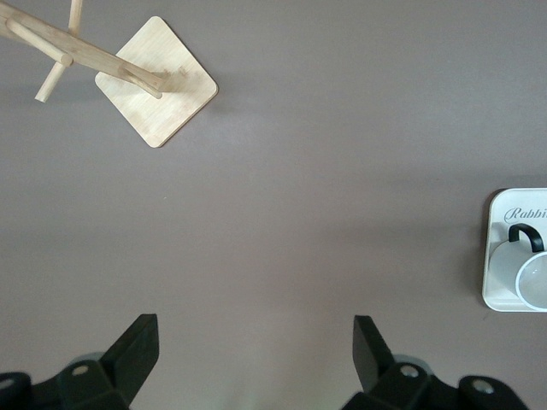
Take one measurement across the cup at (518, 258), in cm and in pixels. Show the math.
Physical size ~ 11.4 cm
Edge pixels: (518, 224), (518, 297)
Size in pixels = 297 - 224 = 73 px
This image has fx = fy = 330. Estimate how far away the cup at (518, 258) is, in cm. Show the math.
Distance = focal length * physical size / size in pixels = 330 * 11.4 / 73 = 51.5 cm
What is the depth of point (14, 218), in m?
0.64
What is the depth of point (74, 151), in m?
0.61
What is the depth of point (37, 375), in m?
0.70
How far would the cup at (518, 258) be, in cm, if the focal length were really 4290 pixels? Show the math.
Distance = focal length * physical size / size in pixels = 4290 * 11.4 / 73 = 669.9 cm
